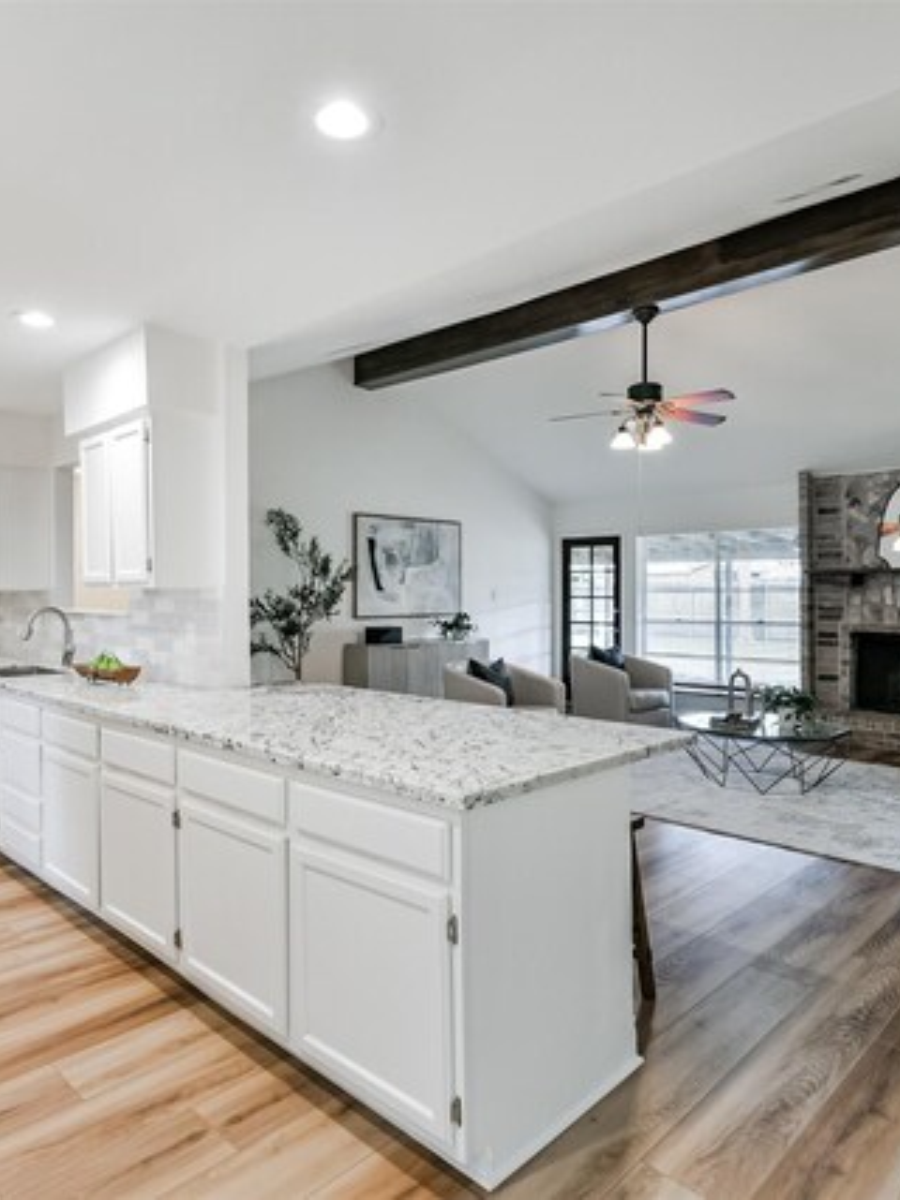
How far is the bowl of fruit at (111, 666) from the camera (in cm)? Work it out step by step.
Edge pixels: (71, 665), (141, 670)
Physical size ≈ 32.2 cm
Size in the image = √((141 - 71)² + (670 - 665)²) = 70 px
Focal length ≈ 860 px
Distance from the camera = focal length · physical size / size in the image = 860 · 32.2 / 70 = 395.6 cm
